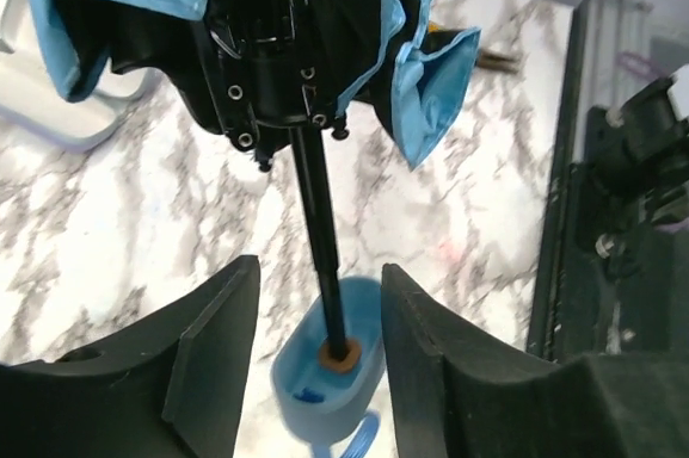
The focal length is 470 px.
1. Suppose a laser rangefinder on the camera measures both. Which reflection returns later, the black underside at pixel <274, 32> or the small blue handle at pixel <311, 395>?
the small blue handle
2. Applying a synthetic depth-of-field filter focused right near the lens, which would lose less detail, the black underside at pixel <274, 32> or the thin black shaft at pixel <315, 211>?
the black underside
